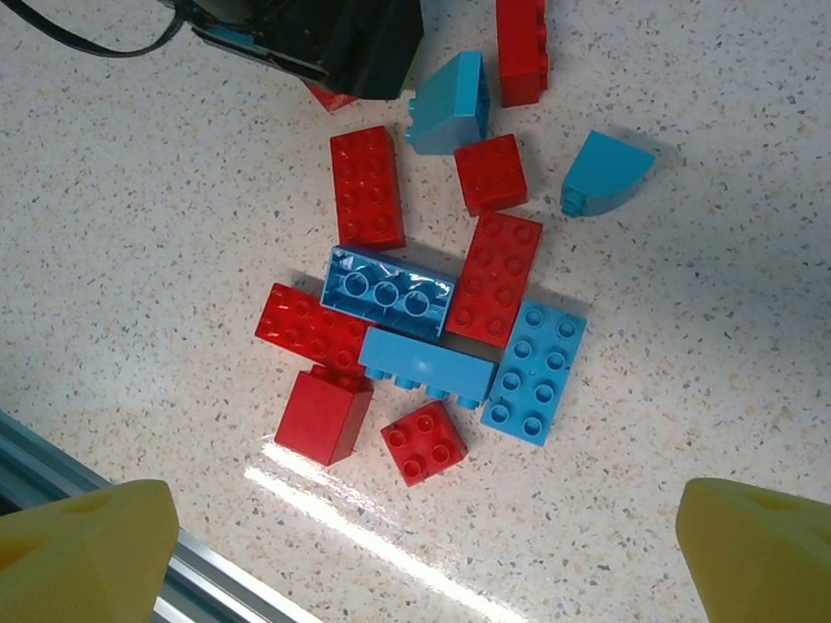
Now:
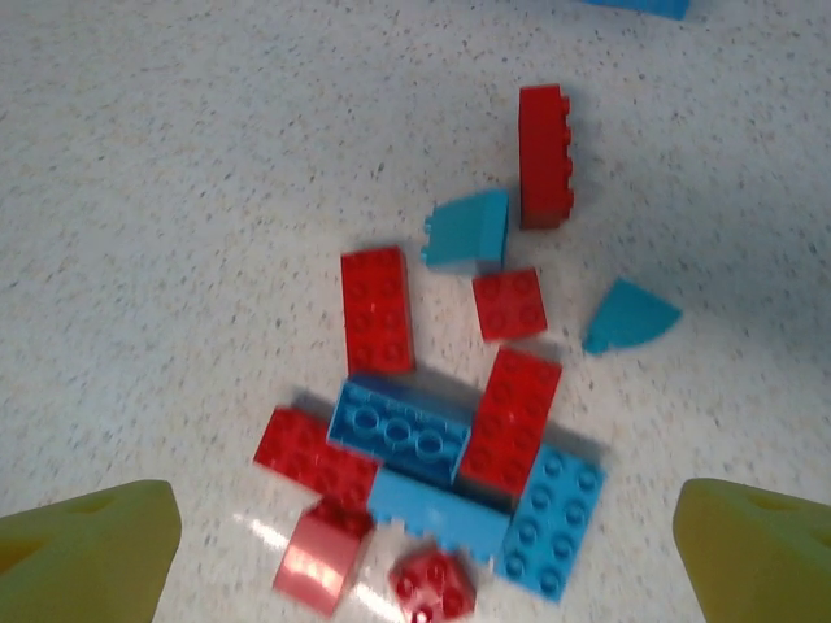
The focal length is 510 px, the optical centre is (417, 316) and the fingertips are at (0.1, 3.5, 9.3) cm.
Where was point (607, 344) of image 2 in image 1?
[584, 199]
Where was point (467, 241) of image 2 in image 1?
[444, 105]
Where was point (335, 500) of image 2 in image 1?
[330, 363]
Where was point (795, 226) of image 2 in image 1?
[774, 80]
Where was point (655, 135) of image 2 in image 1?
[632, 3]
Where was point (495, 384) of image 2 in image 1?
[477, 247]
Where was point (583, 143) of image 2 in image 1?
[560, 17]
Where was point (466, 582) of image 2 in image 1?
[457, 436]
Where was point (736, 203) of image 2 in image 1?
[714, 62]
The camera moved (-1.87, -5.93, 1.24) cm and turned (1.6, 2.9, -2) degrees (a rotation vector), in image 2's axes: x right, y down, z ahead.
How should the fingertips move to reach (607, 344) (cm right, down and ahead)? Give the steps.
In image 1: (584, 199)
Lens distortion: small
Without the rotation = (584, 199) rotated by (-1.6, -2.9, 2) degrees = (559, 221)
Parallax in y = 221 − 344 = -123 px
Pixels from centre = 221 − 316 = -95 px
Depth = (focal length × move down − pixels from centre × move ahead) ÷ parallax = (510 × (-5.93) − (-95) × 1.24) ÷ (-123) = (-3024.3 − (-117.8)) ÷ (-123) = -2906.5 ÷ (-123) = 23.6 cm
Right of the camera = (x − centre x) × depth ÷ focal length = (607 − 417) × 23.6 ÷ 510 = 8.8 cm
Down from the camera = (y − centre y) × depth ÷ focal length = (344 − 316) × 23.6 ÷ 510 = 1.3 cm
Offset = (right, down, depth) − fingertips = (8.8, 1.3, 23.6) − (0.1, 3.5, 9.3) = (8.7, -2.2, 14.3) cm
Would the fingertips close on that exact spot? no
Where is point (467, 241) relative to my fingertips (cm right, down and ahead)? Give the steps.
In image 1: (444, 105)
Lens distortion: small
Without the rotation = (444, 105) rotated by (-1.6, -2.9, 2) degrees = (425, 122)
Parallax in y = 122 − 241 = -119 px
Pixels from centre = 122 − 316 = -194 px
Depth = (focal length × move down − pixels from centre × move ahead) ÷ parallax = (510 × (-5.93) − (-194) × 1.24) ÷ (-119) = (-3024.3 − (-240.56)) ÷ (-119) = -2783.74 ÷ (-119) = 23.4 cm
Right of the camera = (x − centre x) × depth ÷ focal length = (467 − 417) × 23.4 ÷ 510 = 2.3 cm
Down from the camera = (y − centre y) × depth ÷ focal length = (241 − 316) × 23.4 ÷ 510 = -3.4 cm
Offset = (right, down, depth) − fingertips = (2.3, -3.4, 23.4) − (0.1, 3.5, 9.3) = (2.2, -6.9, 14.1) cm
Would the fingertips close on that exact spot? no
